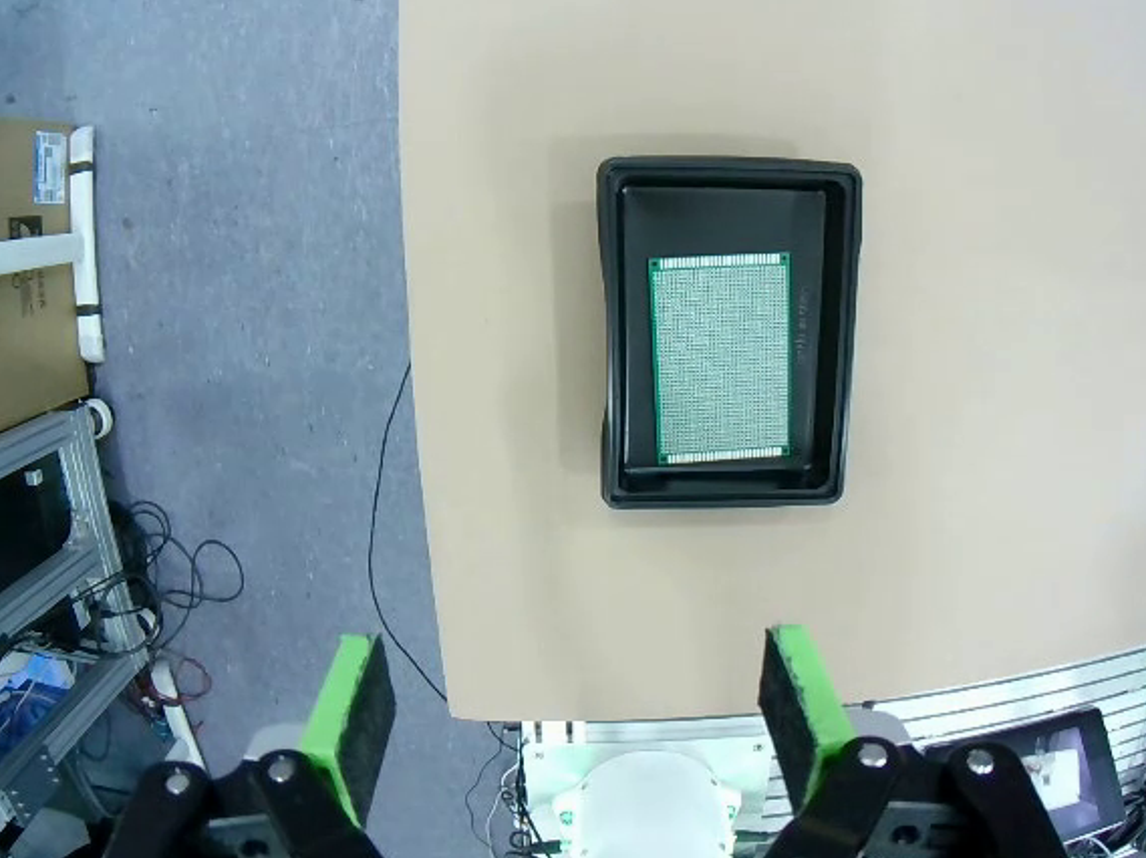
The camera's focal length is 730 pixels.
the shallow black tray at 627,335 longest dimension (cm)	18.9
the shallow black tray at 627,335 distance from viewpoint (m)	0.402
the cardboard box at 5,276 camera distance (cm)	101.0
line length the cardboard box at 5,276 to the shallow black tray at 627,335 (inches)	49.3
